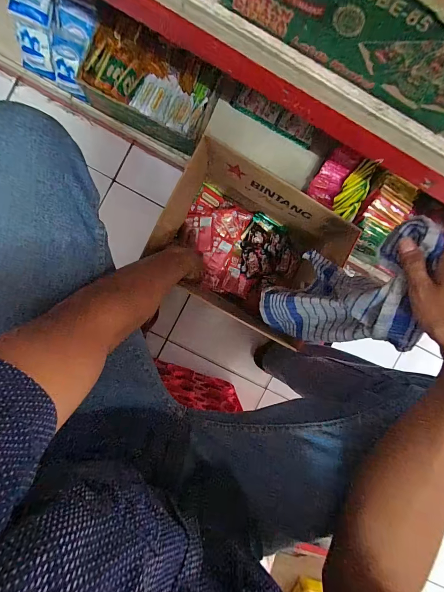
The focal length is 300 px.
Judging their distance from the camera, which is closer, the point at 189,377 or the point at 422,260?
the point at 422,260

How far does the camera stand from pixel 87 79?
0.576 m

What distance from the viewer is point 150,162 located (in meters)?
0.751

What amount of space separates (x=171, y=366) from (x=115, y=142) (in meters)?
0.583

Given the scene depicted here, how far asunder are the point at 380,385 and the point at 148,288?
33.2 centimetres

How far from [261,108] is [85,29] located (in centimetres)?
37.7

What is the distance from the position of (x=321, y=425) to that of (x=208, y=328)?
75.9cm

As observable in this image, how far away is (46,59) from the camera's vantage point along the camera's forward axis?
620 mm

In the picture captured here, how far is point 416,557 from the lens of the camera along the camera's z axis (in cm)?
27.6

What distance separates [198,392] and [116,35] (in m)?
0.728

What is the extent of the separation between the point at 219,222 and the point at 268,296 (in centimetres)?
26.6

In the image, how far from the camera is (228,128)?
2.402 ft

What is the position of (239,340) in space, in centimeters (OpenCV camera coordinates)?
(6.7, 16.6, 113.2)

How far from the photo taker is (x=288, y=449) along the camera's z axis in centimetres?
37.4

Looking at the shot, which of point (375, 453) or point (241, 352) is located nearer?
point (375, 453)

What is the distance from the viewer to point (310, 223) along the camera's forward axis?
58.1cm

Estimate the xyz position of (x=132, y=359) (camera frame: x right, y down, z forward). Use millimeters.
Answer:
(-116, 82, 391)

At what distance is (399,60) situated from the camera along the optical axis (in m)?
0.252

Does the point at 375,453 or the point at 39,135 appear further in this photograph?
the point at 375,453

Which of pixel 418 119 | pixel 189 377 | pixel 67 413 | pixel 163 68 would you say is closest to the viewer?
pixel 67 413

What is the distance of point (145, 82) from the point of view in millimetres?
599

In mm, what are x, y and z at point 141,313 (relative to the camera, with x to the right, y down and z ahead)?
(-93, 20, 351)

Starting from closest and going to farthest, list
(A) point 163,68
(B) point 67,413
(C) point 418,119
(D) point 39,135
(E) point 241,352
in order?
(B) point 67,413
(D) point 39,135
(C) point 418,119
(A) point 163,68
(E) point 241,352
